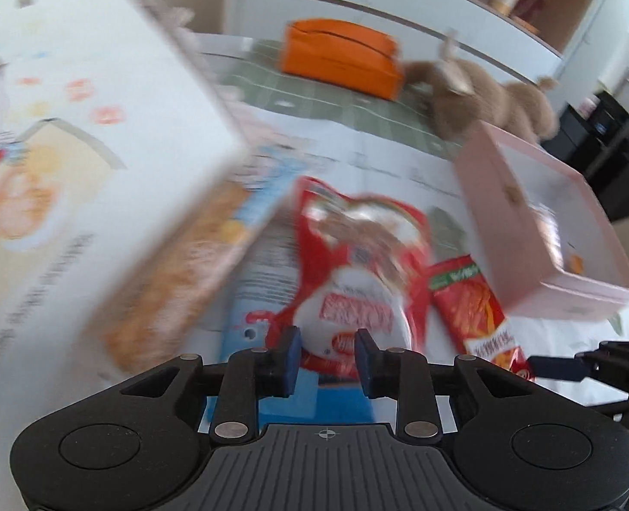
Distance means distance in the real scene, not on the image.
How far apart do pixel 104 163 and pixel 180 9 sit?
1.448 ft

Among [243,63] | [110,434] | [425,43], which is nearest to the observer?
[110,434]

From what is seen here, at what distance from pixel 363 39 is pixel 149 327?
1.285 ft

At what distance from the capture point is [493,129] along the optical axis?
0.979 feet

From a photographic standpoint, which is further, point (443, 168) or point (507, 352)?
point (443, 168)

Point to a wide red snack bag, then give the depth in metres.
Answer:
(359, 258), 0.143 metres

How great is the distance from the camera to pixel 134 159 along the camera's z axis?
148 millimetres

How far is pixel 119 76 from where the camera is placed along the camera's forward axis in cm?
13.0

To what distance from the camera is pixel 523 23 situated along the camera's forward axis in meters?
0.875

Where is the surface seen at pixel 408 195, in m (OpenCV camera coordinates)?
(0.086, -0.055, 0.285)

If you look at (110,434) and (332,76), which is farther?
(332,76)

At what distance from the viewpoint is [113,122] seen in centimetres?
13.4

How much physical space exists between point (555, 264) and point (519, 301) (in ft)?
0.149

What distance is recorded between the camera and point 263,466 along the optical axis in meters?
0.050

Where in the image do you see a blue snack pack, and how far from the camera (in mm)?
(296,404), 156 mm

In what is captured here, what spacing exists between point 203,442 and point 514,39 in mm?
1409

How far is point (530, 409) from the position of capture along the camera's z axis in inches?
2.21

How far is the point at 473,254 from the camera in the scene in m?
0.264

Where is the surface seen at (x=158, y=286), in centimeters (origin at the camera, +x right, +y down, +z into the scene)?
(-7.8, 1.5, 14.6)
